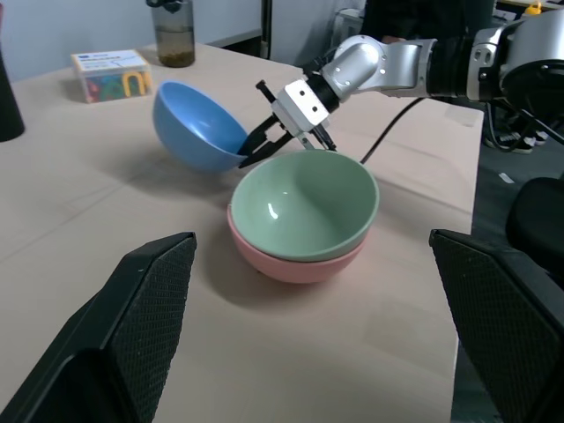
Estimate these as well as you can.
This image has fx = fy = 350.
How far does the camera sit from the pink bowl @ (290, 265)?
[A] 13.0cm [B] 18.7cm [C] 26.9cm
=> C
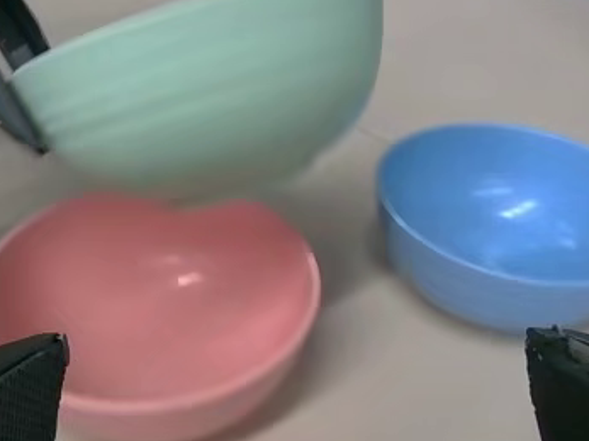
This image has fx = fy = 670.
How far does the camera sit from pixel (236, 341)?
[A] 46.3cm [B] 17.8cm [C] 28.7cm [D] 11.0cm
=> C
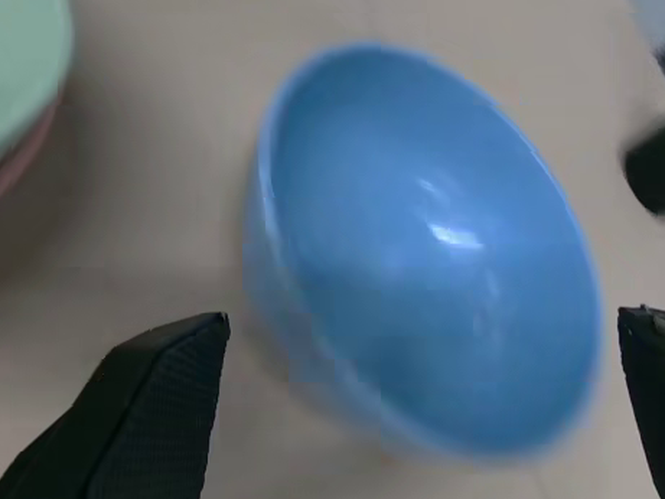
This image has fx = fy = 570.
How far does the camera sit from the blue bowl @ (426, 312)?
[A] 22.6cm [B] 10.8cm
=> A
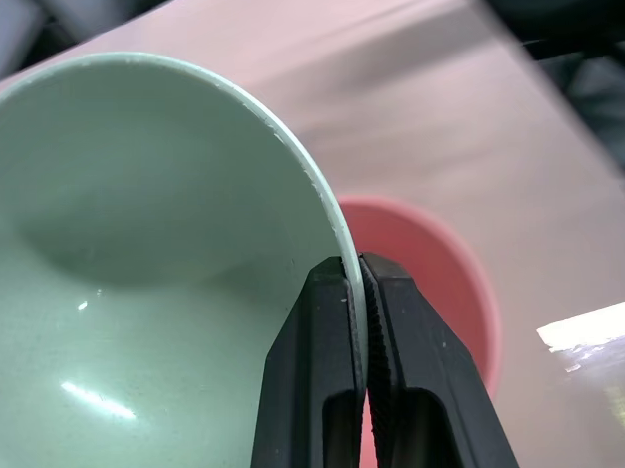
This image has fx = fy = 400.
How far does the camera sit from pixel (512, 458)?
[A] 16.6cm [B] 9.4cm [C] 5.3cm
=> C
